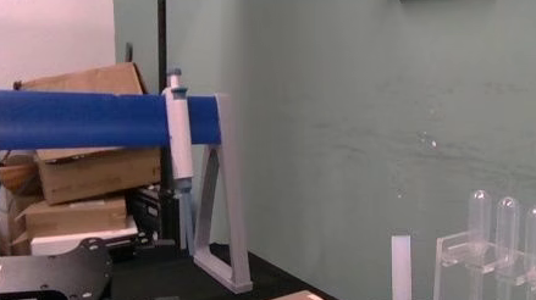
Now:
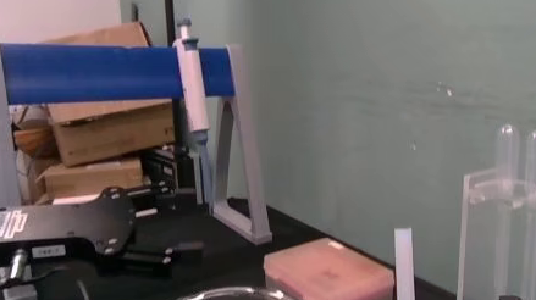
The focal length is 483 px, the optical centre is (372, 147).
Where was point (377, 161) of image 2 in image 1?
[362, 209]
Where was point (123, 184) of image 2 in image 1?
[105, 229]
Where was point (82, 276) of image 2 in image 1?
out of view
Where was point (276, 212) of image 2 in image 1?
[258, 260]
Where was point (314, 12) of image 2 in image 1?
[304, 61]
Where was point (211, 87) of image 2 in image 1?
[198, 135]
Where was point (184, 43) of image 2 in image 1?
[173, 92]
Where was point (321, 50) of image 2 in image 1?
[310, 97]
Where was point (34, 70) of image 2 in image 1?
[22, 116]
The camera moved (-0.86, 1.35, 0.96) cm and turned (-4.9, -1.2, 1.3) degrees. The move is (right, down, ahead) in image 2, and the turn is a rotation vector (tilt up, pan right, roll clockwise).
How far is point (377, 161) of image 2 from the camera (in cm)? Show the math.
Same point in image 1: (362, 209)
Lens distortion: small
With the camera's turn undone = (362, 209) rotated by (4.9, 1.2, -1.3) degrees = (373, 167)
Shift in y = 167 - 161 = 6 px, too small to triangulate
Depth ≈ 101.9 cm
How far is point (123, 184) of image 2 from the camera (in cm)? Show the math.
Same point in image 1: (105, 229)
Lens distortion: small
With the camera's turn undone = (105, 229) rotated by (4.9, 1.2, -1.3) degrees = (122, 192)
Shift in y = 192 - 184 = 8 px, too small to triangulate
Depth ≈ 165.1 cm
